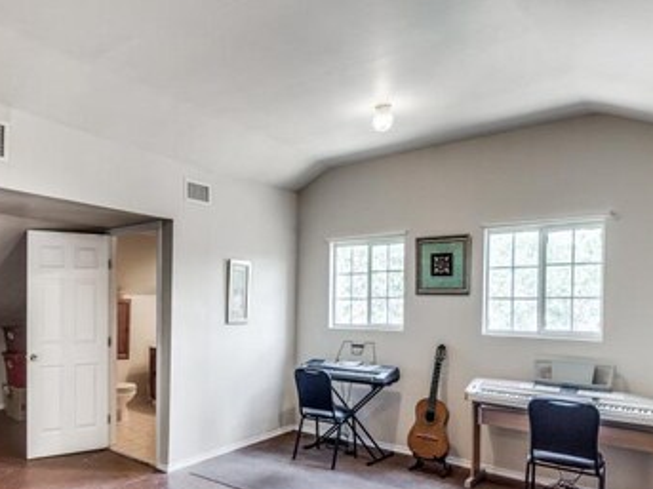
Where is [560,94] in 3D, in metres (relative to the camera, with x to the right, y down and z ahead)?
(1.44, -0.94, 3.84)

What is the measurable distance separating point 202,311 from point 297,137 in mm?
1661

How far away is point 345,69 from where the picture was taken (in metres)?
3.14

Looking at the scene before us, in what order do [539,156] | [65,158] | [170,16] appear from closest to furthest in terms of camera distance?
1. [170,16]
2. [65,158]
3. [539,156]

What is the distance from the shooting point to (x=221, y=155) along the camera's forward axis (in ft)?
13.9

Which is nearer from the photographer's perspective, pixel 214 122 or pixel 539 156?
pixel 214 122

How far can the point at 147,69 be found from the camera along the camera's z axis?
2900 mm

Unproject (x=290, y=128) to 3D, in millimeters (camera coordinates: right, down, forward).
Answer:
(-330, -886, 4091)

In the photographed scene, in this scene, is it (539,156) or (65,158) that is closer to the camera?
(65,158)

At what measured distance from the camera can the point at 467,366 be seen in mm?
4556

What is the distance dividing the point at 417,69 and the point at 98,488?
3.52m

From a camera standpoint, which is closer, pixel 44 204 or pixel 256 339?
pixel 44 204

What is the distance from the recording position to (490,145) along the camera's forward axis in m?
4.68

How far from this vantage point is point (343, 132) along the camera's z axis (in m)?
4.30

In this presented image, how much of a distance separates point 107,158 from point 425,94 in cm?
219

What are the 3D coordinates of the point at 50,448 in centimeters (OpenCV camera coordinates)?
(-241, 178, 383)

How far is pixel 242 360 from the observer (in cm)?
466

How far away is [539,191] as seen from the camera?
446cm

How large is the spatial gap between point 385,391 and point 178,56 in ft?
11.4

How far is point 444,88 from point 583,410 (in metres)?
2.13

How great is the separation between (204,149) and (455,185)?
2.19 metres

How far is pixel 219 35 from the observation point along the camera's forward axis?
8.66ft

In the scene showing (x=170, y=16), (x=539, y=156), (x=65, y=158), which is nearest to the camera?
(x=170, y=16)
